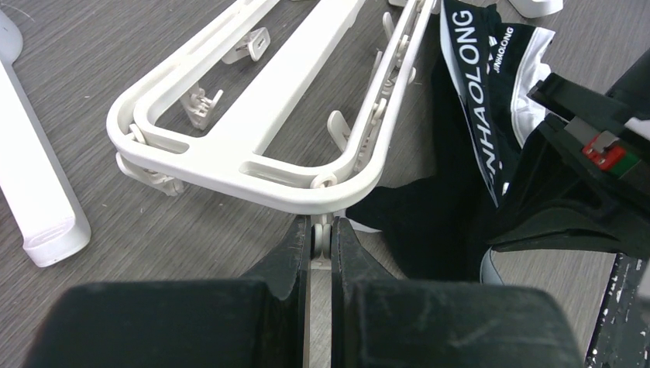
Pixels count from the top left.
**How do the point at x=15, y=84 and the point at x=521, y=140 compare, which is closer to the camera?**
the point at x=15, y=84

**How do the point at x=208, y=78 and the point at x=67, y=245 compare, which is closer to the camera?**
the point at x=67, y=245

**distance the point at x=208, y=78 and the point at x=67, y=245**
about 15.8 cm

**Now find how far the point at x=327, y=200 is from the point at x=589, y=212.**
about 9.4 cm

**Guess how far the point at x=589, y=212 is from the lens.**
about 11.9 cm

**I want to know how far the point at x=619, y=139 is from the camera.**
about 10.4 cm

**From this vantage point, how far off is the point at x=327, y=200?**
about 12.4 cm

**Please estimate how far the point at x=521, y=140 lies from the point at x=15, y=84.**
about 39.1 cm

